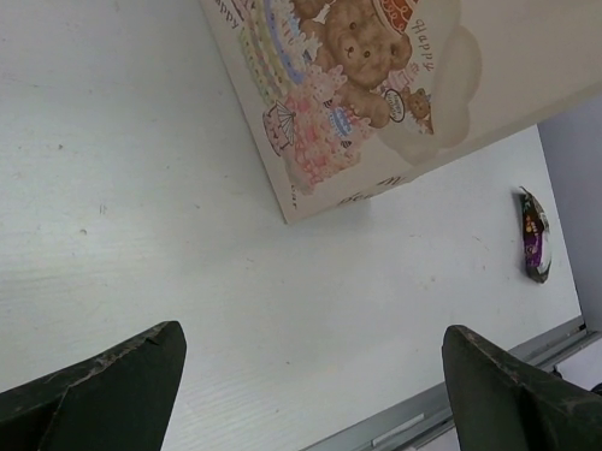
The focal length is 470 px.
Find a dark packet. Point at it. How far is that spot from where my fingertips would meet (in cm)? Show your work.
Where the fingertips would meet: pixel (311, 334), depth ≈ 14.9 cm
Dark packet: pixel (533, 217), depth ≈ 62.1 cm
Forward = object depth - fingertip depth = 62.1 - 14.9 = 47.2 cm
Right of the fingertips ≈ 27.7 cm
Down from the fingertips ≈ -10.2 cm
Distance = sqrt(forward^2 + right^2 + down^2) = sqrt(47.2^2 + 27.7^2 + (-10.2)^2) = 55.7 cm
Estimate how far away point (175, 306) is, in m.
0.33
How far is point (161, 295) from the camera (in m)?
0.33
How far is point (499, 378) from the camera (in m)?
0.10
